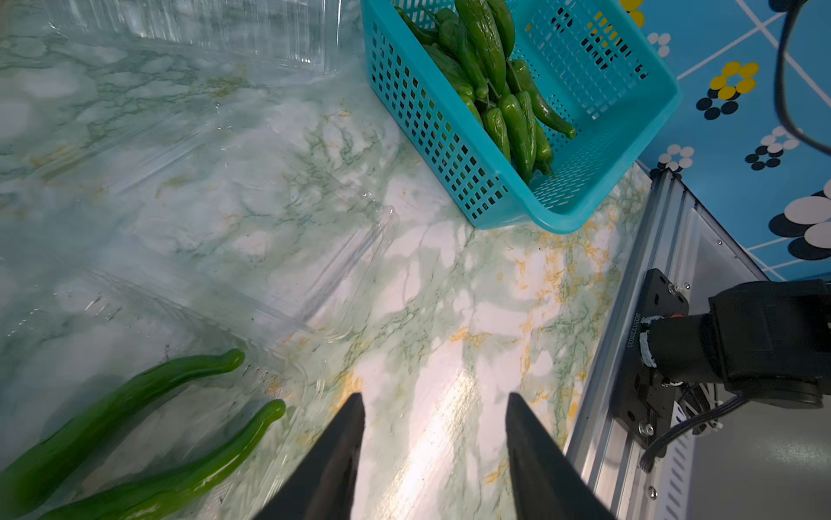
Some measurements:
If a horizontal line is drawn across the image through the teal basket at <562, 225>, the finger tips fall below it.
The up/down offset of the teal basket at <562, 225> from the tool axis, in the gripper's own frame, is 0.009 meters up.
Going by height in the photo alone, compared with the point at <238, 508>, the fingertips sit higher.
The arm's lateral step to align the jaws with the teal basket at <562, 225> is 0.090 meters right.
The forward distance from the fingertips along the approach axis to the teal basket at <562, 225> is 0.119 meters.
